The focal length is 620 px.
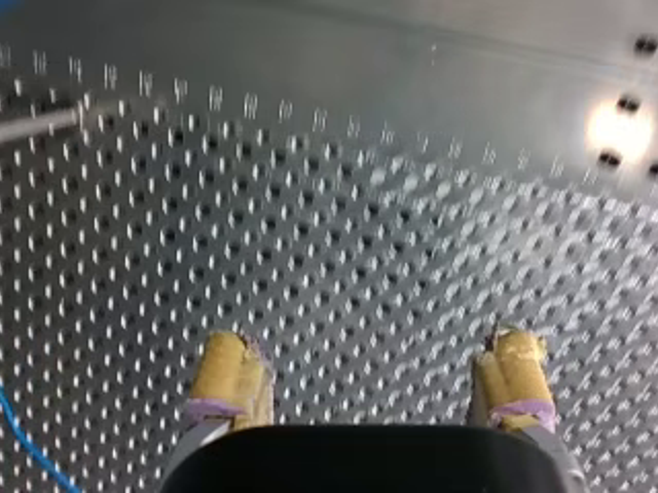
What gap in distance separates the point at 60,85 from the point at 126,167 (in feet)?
0.18

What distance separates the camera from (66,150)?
1.240ft

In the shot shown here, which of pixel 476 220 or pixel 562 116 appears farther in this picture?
pixel 476 220

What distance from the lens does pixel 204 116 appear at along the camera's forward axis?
0.36 meters

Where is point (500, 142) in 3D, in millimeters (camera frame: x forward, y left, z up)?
(352, -98, 59)

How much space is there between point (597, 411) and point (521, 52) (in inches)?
9.25

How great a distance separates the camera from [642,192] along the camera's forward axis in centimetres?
35.2

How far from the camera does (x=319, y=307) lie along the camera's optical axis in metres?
0.39

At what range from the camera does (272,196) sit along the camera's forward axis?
377 mm

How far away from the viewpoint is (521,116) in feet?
1.14

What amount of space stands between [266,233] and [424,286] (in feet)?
0.34

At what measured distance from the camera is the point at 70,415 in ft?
1.42

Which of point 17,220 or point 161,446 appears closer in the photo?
point 17,220

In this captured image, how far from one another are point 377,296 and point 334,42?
0.502ft

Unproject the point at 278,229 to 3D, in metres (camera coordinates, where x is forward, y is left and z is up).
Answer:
(0.380, 0.031, 0.011)

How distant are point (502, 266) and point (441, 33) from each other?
0.14 metres

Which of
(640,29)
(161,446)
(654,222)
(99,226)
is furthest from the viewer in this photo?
(161,446)

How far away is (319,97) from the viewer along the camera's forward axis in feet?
1.16

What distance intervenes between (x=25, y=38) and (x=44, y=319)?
0.565 ft

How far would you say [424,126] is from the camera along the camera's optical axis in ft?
1.16

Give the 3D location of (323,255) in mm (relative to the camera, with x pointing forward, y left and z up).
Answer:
(383, 3, -6)

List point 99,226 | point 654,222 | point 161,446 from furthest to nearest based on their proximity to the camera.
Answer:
point 161,446, point 99,226, point 654,222
